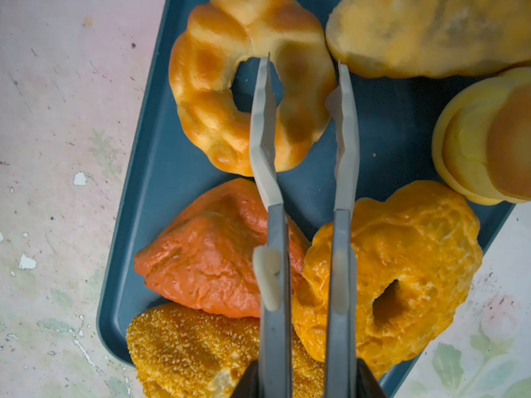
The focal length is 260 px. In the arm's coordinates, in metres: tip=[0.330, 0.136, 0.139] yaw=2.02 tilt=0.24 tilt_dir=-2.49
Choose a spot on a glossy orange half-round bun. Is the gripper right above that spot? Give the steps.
Glossy orange half-round bun: at (195, 265)
Where the gripper would land: (305, 289)
Offset right in the image ≈ -0.071 m
Offset up in the image ≈ 0.010 m
Image right, in the arm's axes = (cos(yaw), sin(yaw)) = (cos(2.02), sin(2.02)) = (-0.434, 0.901)
Image up, in the arm's axes = (-sin(yaw), cos(yaw)) = (-0.901, -0.434)
Move = offset right * image right + offset up * image up = -0.071 * (-0.434, 0.901) + 0.010 * (-0.901, -0.434) = (0.022, -0.068) m
Goal = tip + move = (0.330, 0.136) + (0.022, -0.068) = (0.352, 0.068) m
Length of the move = sqrt(0.022^2 + (-0.068)^2) = 0.071 m
Lined up (within 0.02 m)? 0.071 >= 0.02, so no
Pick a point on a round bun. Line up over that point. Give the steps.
Round bun: at (248, 23)
Where the gripper would land: (305, 289)
Offset right in the image ≈ -0.034 m
Offset up in the image ≈ 0.142 m
Image right, in the arm's axes = (cos(yaw), sin(yaw)) = (cos(2.02), sin(2.02)) = (-0.434, 0.901)
Image up, in the arm's axes = (-sin(yaw), cos(yaw)) = (-0.901, -0.434)
Move = offset right * image right + offset up * image up = -0.034 * (-0.434, 0.901) + 0.142 * (-0.901, -0.434) = (-0.113, -0.092) m
Goal = tip + move = (0.330, 0.136) + (-0.113, -0.092) = (0.217, 0.044) m
Length of the move = sqrt((-0.113)^2 + (-0.092)^2) = 0.146 m
Already lined up (within 0.02 m)? 0.146 >= 0.02, so no
